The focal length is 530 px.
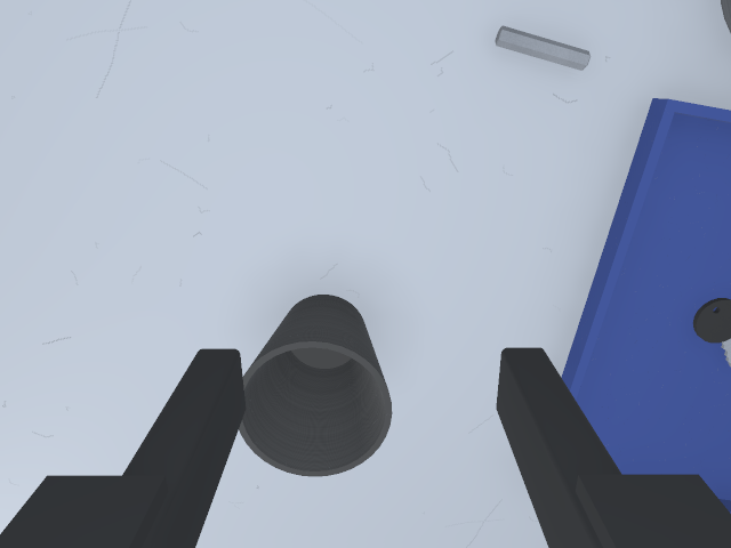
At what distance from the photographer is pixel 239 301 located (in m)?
0.31

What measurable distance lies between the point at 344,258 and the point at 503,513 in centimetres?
21.0

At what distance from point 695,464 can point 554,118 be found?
9.66 inches

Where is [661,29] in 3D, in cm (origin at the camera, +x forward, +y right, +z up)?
(26.4, 14.6, 12.1)

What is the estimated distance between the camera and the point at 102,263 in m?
0.30

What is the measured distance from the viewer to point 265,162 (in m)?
0.28

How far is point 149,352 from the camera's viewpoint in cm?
31.9

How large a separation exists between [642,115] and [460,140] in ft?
0.31

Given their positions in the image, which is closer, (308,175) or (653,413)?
(308,175)

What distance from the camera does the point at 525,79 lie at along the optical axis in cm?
27.1

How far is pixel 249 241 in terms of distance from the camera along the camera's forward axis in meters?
0.30

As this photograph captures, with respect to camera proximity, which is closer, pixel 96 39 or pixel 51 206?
pixel 96 39

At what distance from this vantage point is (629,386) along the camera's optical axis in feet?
1.07

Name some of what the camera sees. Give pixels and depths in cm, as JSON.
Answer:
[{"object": "key", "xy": [720, 324], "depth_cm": 31.0}, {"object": "cup", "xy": [316, 392], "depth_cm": 30.0}]

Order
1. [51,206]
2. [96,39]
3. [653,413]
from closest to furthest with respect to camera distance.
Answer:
1. [96,39]
2. [51,206]
3. [653,413]

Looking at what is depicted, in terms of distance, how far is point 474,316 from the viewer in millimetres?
314

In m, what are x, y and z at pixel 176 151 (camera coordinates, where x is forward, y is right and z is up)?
(0.280, -0.099, 0.064)

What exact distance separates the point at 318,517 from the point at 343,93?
0.897 ft
